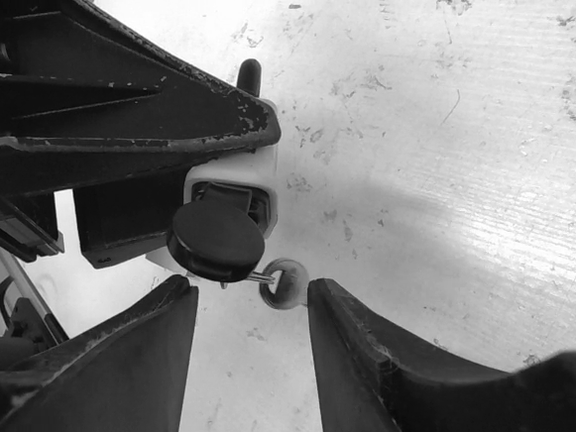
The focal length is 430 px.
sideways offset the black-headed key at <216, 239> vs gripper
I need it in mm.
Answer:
left: 7 mm
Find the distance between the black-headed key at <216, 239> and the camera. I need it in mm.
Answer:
roughly 102 mm
